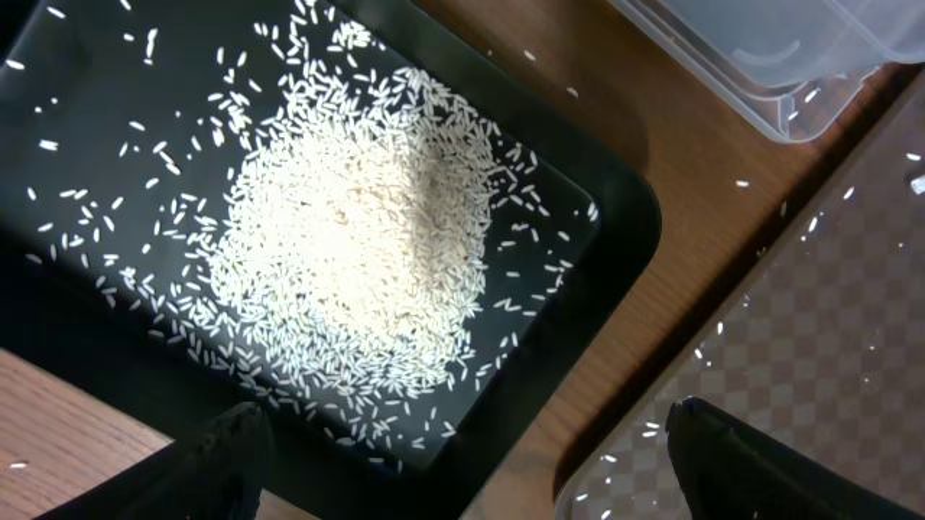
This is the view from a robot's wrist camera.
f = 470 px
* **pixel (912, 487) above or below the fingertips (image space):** below
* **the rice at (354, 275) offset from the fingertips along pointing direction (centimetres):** 11.7
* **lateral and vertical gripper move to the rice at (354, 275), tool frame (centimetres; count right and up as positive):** [-5.0, -2.7]
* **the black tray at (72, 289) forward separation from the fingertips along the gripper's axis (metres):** 0.107
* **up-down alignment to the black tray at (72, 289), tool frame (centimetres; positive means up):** -2.9
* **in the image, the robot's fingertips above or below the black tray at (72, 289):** below
